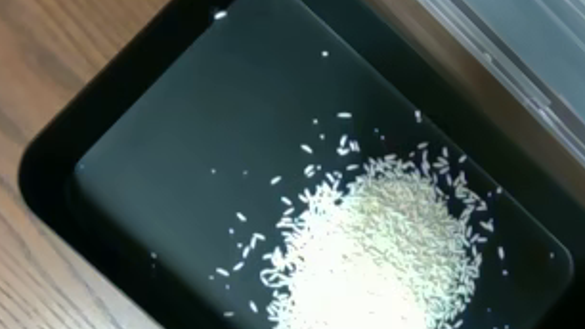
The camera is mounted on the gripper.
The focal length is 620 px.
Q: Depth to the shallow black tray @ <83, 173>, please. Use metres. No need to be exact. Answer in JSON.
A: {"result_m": 0.34}
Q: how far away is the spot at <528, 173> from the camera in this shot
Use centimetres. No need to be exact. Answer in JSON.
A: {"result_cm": 35}
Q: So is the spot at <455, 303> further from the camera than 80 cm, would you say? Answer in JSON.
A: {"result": false}
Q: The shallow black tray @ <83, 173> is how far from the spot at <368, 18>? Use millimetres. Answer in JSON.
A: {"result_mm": 179}
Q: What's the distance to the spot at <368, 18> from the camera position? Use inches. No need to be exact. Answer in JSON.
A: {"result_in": 14}
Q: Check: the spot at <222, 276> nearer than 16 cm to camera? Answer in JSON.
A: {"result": false}
